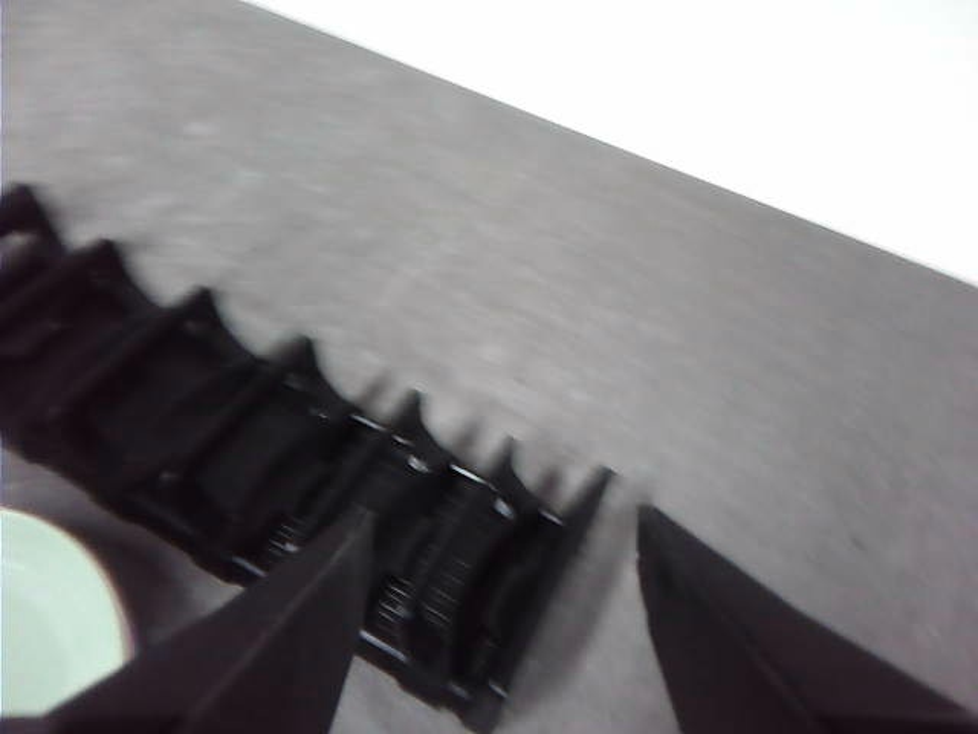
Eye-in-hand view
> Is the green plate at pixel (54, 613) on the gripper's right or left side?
Left
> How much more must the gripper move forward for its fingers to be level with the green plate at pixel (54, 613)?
167 millimetres
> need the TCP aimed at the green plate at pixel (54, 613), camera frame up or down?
Down
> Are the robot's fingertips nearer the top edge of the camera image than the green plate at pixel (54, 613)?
Yes
